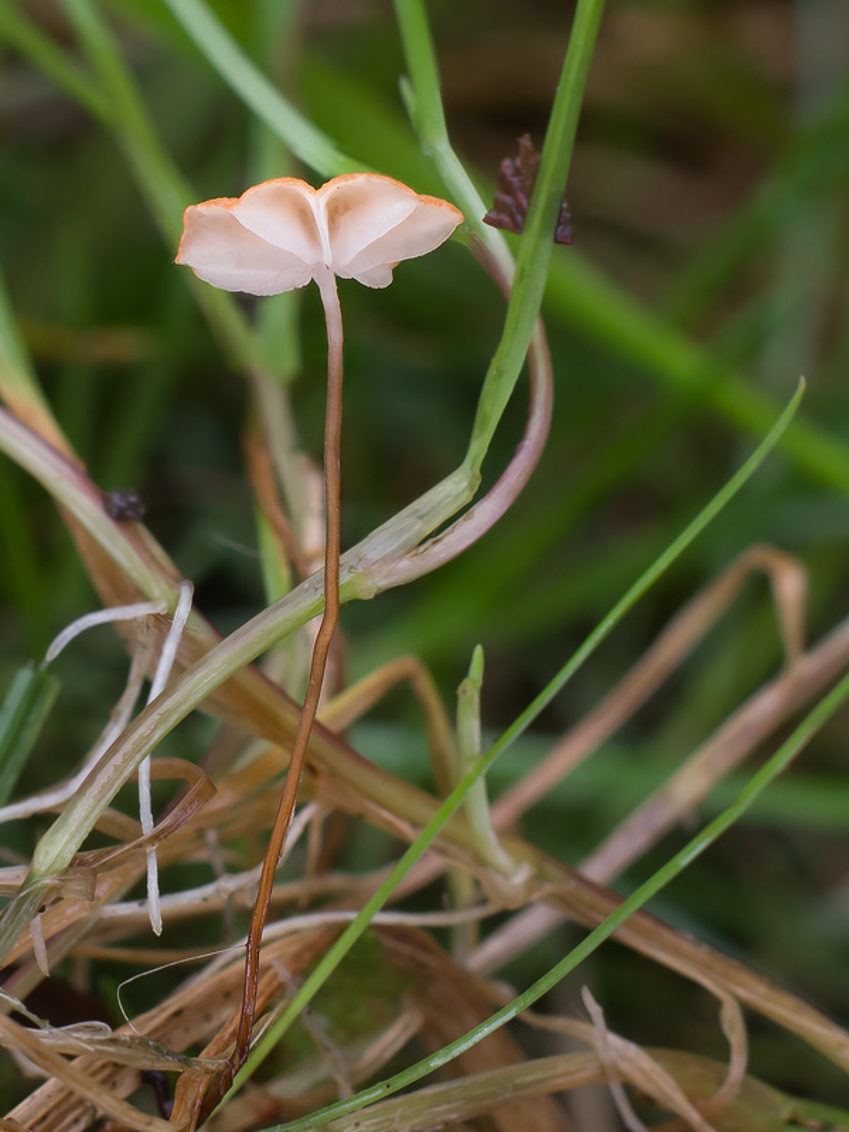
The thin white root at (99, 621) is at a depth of 6.5 cm.
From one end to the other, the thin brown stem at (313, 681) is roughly 3.2 cm.
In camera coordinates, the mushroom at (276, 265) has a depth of 5.7 cm.
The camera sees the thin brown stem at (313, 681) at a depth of 6.0 cm.
